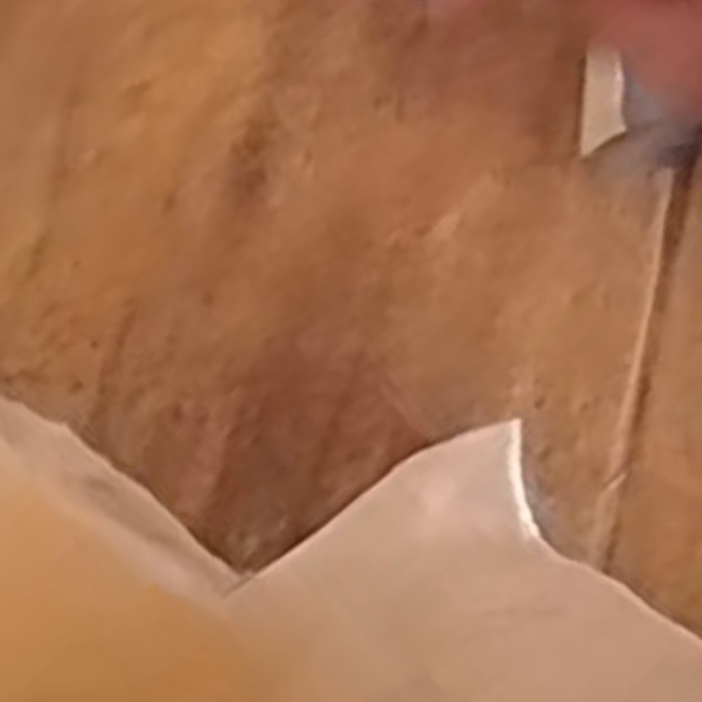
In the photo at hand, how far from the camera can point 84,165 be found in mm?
364

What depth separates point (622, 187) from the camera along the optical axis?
36.5 cm

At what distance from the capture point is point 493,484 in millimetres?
332

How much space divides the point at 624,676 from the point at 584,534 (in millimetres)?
43

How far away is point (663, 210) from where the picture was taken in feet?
1.191

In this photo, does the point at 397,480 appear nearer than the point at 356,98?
Yes

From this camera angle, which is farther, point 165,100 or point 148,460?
point 165,100

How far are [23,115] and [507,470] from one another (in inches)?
6.08

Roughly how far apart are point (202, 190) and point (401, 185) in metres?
0.051

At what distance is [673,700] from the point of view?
11.72 inches

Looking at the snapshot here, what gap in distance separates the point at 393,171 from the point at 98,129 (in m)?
0.077

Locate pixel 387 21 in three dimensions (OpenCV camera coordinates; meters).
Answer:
(0.010, -0.088, 0.377)

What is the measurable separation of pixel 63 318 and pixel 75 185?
0.036 metres

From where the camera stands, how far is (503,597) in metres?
0.321

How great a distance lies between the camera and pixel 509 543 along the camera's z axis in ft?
1.079

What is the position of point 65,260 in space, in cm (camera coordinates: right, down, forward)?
(-7.1, -2.3, 35.5)

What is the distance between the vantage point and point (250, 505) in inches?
13.08

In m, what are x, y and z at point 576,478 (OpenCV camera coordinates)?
(0.053, 0.029, 0.341)

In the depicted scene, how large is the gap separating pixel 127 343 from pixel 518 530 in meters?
0.102

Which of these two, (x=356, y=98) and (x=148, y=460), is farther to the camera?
(x=356, y=98)

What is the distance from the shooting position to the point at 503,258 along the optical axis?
36.0 centimetres
